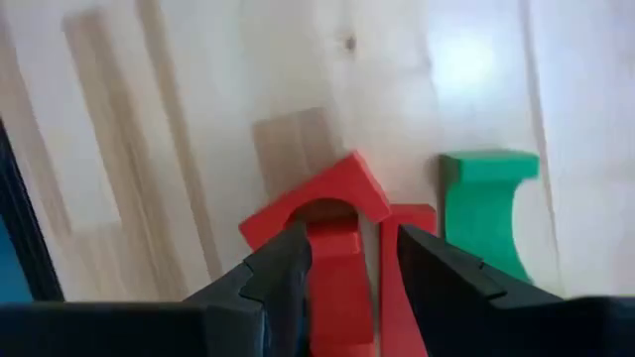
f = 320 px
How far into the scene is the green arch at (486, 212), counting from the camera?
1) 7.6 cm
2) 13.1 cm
2
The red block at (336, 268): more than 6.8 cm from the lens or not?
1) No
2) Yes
2
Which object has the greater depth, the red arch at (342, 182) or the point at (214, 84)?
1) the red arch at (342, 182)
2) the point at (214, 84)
2
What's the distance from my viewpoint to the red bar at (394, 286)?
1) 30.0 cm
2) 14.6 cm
2
